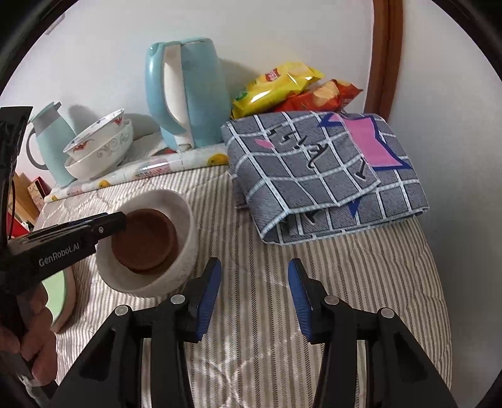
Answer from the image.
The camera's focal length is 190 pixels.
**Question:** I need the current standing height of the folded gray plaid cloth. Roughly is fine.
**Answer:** It stands 77 mm high.

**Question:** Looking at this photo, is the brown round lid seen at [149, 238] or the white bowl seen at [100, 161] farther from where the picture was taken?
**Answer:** Probably the white bowl.

